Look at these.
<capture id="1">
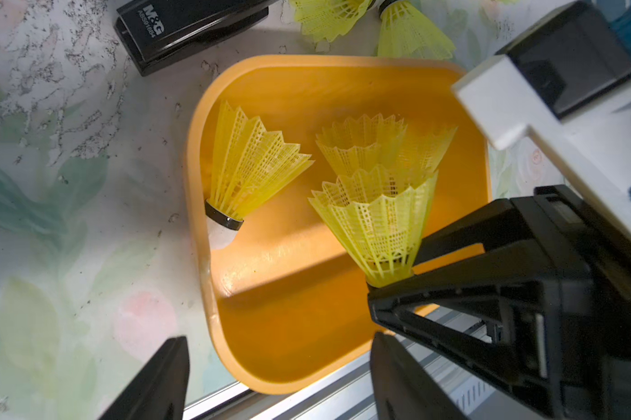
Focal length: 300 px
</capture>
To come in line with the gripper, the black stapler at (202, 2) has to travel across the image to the right.
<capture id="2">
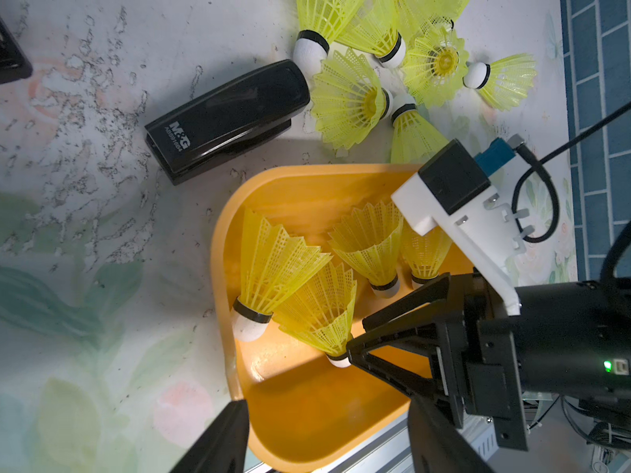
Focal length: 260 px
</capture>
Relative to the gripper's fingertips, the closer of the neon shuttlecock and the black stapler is the black stapler.
